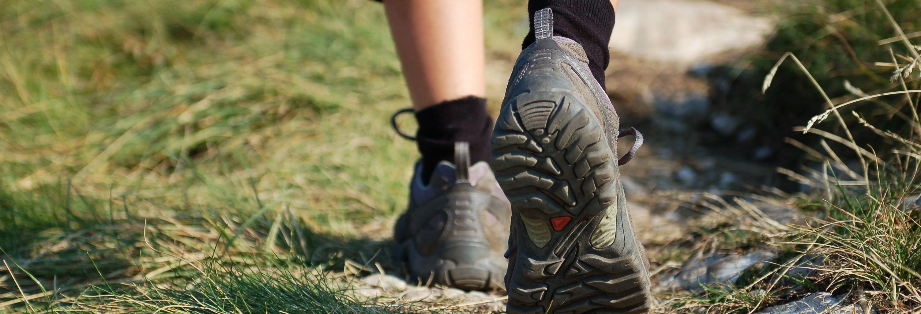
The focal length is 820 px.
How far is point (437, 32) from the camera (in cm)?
66.0
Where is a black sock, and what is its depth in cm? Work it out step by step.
Pixel: (452, 131)
Opposite edges: (419, 152), (485, 111)
Size in the image = √((485 - 419)² + (152 - 111)²) = 78 px
Physical size ≈ 6.6 cm
Distance from the camera = focal length · physical size / size in the image = 820 · 6.6 / 78 = 69.4 cm
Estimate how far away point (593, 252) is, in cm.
51.6
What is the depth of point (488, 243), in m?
0.679
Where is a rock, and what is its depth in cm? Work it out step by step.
Pixel: (716, 269)
Opposite edges: (669, 283), (775, 254)
Size in the image = √((775 - 669)² + (283 - 254)²) = 110 px
Physical size ≈ 8.7 cm
Distance from the camera = focal length · physical size / size in the image = 820 · 8.7 / 110 = 64.9 cm
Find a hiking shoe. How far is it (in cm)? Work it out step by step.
Pixel: (455, 226)
Opposite edges: (455, 285), (459, 142)
Size in the image = √((459 - 455)² + (285 - 142)²) = 143 px
Physical size ≈ 12.0 cm
Distance from the camera = focal length · physical size / size in the image = 820 · 12.0 / 143 = 68.8 cm
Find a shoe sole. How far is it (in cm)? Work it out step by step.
Pixel: (454, 272)
Opposite edges: (398, 251), (502, 285)
Size in the image = √((502 - 398)² + (285 - 251)²) = 109 px
Physical size ≈ 9.0 cm
Distance from the camera = focal length · physical size / size in the image = 820 · 9.0 / 109 = 67.7 cm
